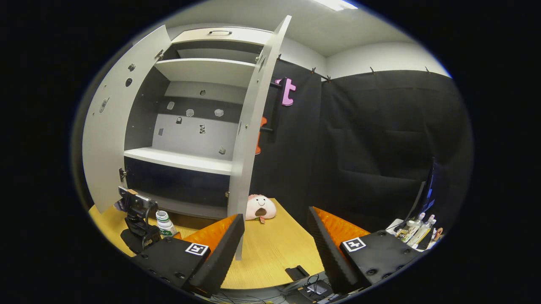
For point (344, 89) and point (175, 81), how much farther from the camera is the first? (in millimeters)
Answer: Roughly 420 millimetres.
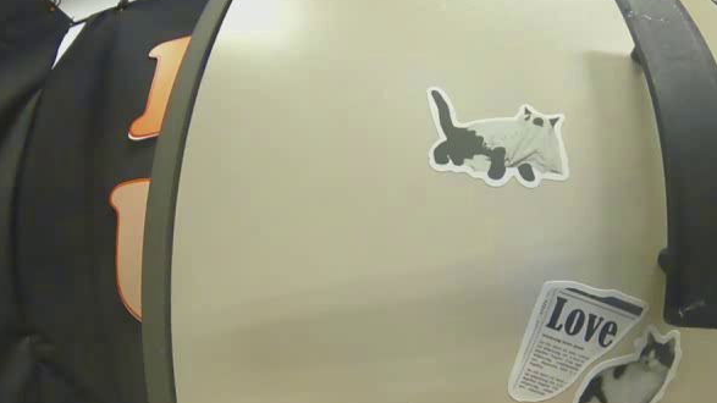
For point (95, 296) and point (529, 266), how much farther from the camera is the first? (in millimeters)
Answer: Roughly 542 millimetres.
